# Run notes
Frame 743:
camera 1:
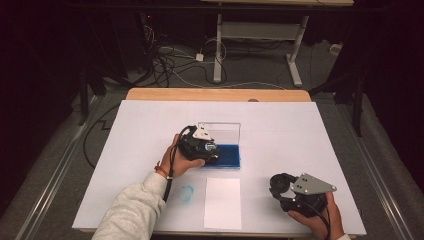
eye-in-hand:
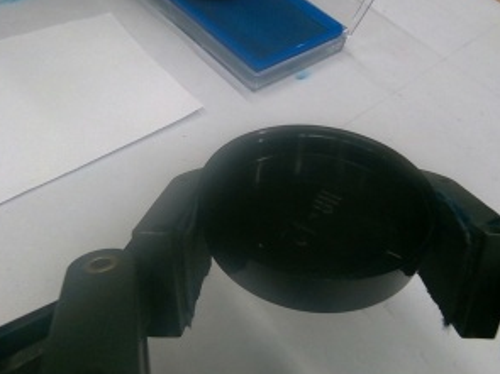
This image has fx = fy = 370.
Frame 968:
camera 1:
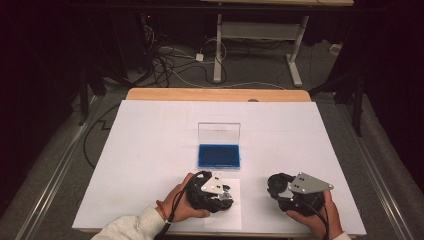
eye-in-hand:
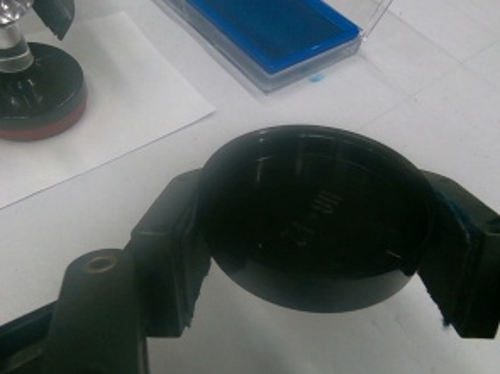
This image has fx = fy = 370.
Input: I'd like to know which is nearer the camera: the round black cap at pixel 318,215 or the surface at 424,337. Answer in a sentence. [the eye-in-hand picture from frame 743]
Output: Looking at the round black cap at pixel 318,215 and the surface at 424,337, the camera sits closer to the round black cap at pixel 318,215.
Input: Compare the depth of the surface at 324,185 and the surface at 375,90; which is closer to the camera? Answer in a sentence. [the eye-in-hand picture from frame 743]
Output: Out of the surface at 324,185 and the surface at 375,90, closest to the camera is the surface at 324,185.
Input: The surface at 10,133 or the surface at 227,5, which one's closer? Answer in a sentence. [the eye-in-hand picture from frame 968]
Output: Comparing the surface at 227,5 with the surface at 10,133, the nearer to the camera is the surface at 10,133.
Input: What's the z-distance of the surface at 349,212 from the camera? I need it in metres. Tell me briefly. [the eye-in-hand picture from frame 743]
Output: The camera depth at the surface at 349,212 is 0.103 m.
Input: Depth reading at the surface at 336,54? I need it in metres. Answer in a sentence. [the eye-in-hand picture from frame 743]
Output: The camera sees the surface at 336,54 at a depth of 0.255 m.
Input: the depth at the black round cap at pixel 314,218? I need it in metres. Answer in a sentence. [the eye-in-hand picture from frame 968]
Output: The depth of the black round cap at pixel 314,218 is 0.098 m.
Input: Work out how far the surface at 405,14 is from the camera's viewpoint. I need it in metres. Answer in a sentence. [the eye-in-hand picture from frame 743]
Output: From the lens, the surface at 405,14 is about 0.305 m away.
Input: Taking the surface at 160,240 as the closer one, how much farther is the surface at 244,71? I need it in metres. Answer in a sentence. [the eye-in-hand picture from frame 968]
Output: The distance from the camera to the surface at 244,71 exceeds that to the surface at 160,240 by 0.151 m.
